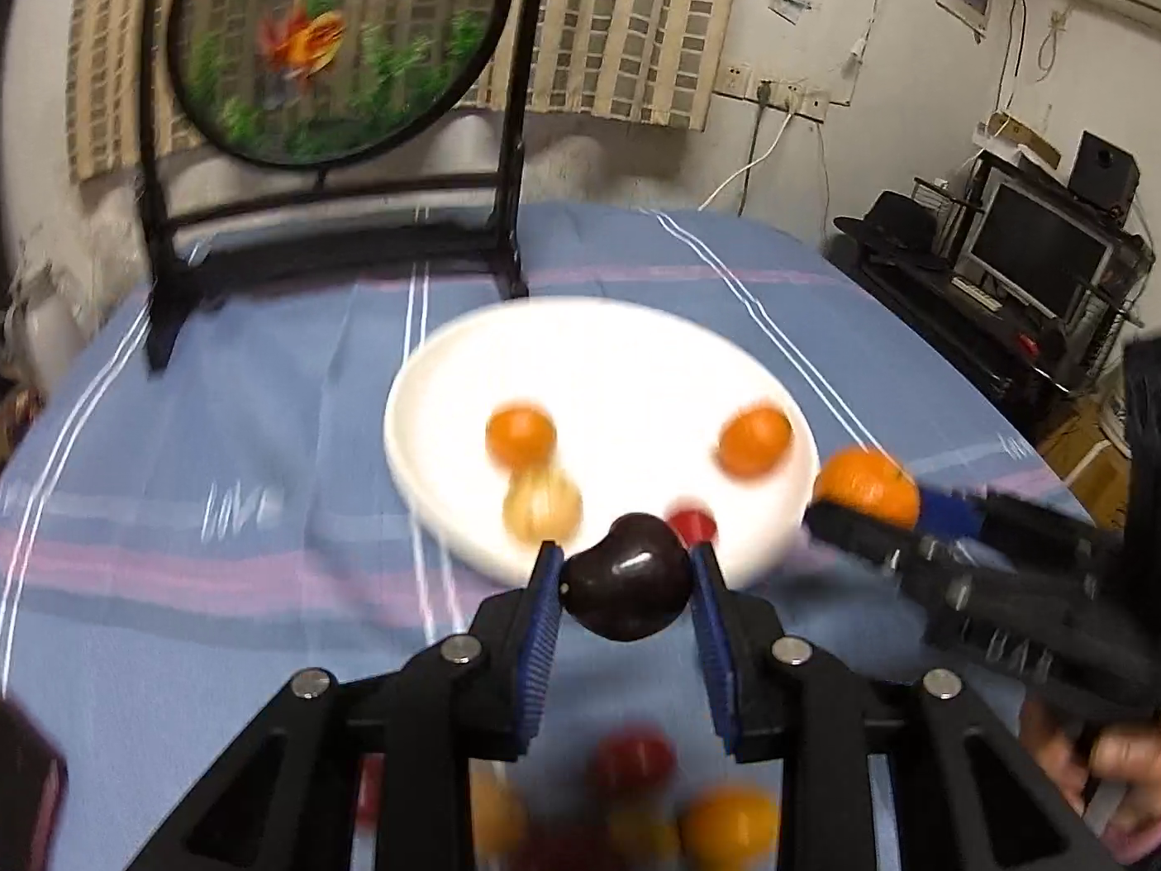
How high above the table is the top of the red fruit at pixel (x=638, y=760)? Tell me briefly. Its top is 2.5 cm up.
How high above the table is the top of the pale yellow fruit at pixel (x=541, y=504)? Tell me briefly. Its top is 3.8 cm up.
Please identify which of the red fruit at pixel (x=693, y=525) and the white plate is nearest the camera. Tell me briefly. The red fruit is the nearer one.
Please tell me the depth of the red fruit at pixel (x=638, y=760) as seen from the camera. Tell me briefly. 15.4 cm, roughly.
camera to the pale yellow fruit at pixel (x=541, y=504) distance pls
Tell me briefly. It's roughly 22.2 cm from the lens.
